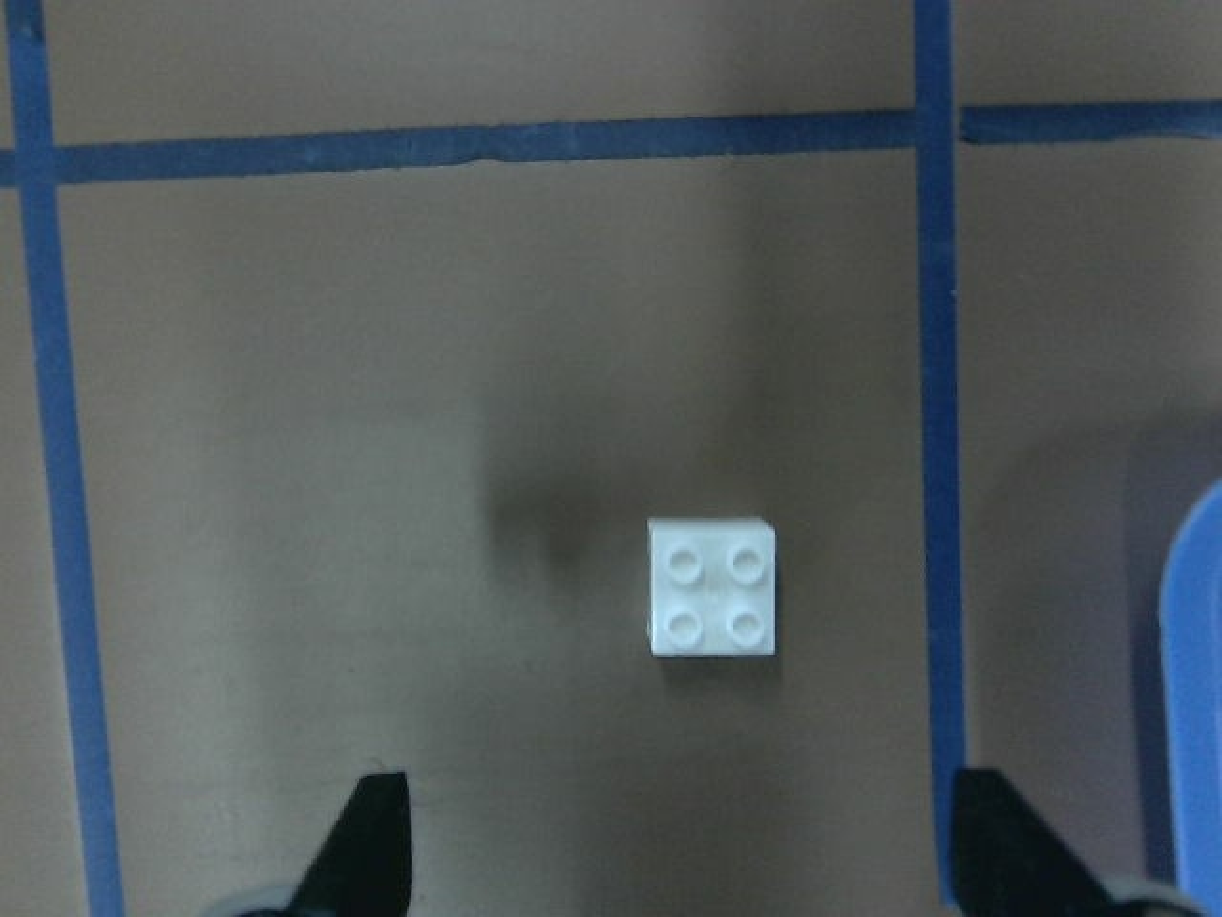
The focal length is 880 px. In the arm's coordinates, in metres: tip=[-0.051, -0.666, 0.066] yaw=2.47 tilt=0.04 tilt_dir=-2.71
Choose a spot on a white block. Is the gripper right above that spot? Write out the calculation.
White block: pixel (715, 564)
Where the gripper would land: (659, 662)
Gap right in the picture ≈ 0.013 m
Gap up in the picture ≈ 0.028 m
Picture right, in the arm's axes = (cos(yaw), sin(yaw)) = (cos(2.47), sin(2.47)) = (-0.783, 0.622)
Picture up, in the arm's axes = (-sin(yaw), cos(yaw)) = (-0.622, -0.783)
Move = gap right · picture right + gap up · picture up = 0.013 · (-0.783, 0.622) + 0.028 · (-0.622, -0.783) = (-0.028, -0.014) m
Target = tip + move = (-0.051, -0.666) + (-0.028, -0.014) = (-0.079, -0.680) m
Length of the move = √((-0.028)² + (-0.014)²) = 0.031 m
Lined up (within 0.02 m)? 0.031 ≥ 0.02, so no
